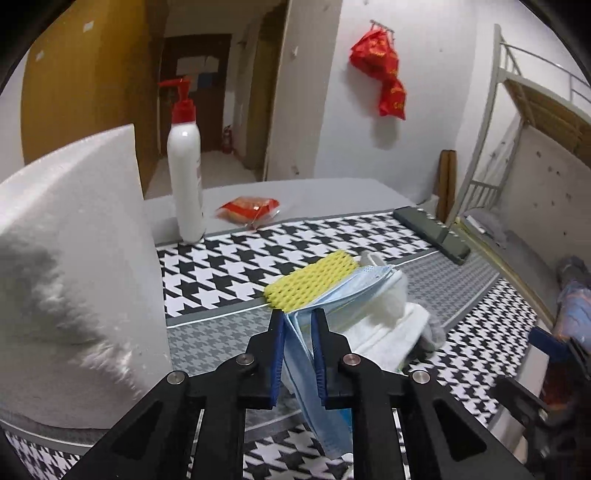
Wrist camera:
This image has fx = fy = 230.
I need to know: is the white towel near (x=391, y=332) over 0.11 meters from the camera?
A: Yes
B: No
A: Yes

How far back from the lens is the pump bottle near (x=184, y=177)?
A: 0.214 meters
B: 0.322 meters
A: 0.214 meters

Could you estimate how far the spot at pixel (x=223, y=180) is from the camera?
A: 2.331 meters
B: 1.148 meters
A: 2.331 meters

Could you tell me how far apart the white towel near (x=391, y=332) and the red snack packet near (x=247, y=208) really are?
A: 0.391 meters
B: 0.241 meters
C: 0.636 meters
B: 0.241 meters

